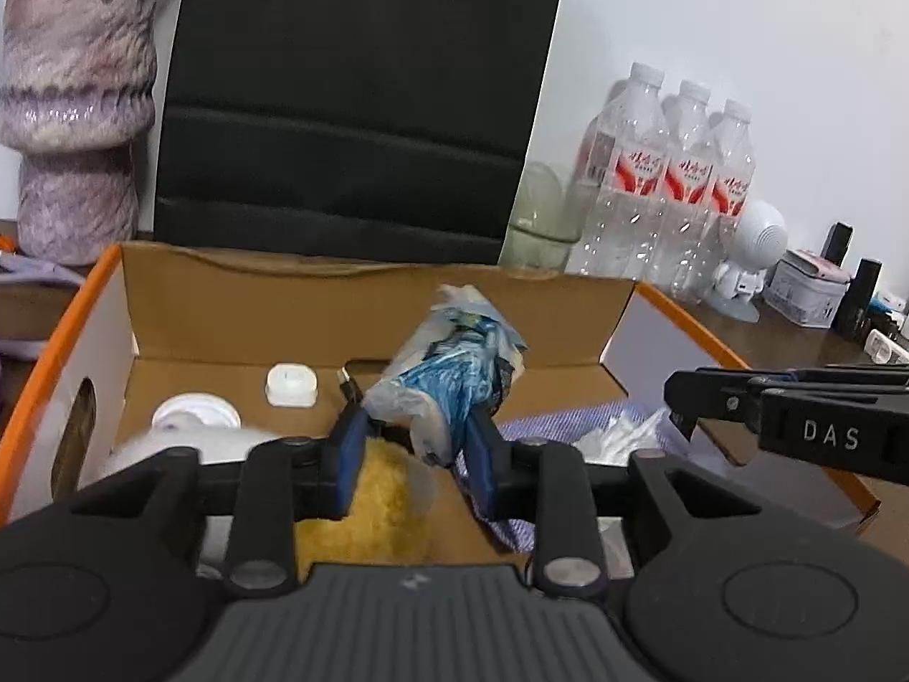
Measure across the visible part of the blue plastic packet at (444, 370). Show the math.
Real span ≈ 3.5 cm
Edges: (405, 343), (498, 409)
Span in the image = √((498 - 405)² + (409 - 343)²) = 114 px
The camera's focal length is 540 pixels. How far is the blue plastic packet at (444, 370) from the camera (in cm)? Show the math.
Distance from the camera = focal length × real span / span in the image = 540 × 3.5 / 114 = 16.6 cm
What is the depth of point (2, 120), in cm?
28.8
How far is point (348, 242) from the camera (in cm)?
38.0
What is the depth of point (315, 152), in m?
0.352
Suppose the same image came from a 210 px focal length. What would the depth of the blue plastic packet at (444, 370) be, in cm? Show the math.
Distance from the camera = focal length × real span / span in the image = 210 × 3.5 / 114 = 6.4 cm
